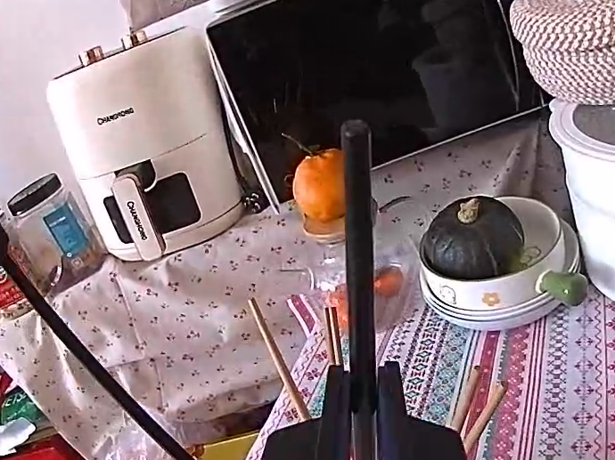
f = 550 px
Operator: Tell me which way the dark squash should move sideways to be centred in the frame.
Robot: left
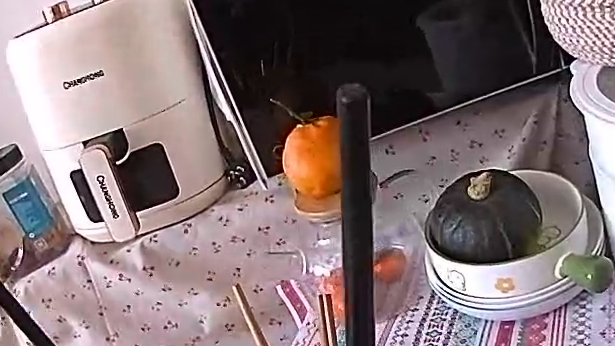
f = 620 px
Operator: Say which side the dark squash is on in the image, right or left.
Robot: right
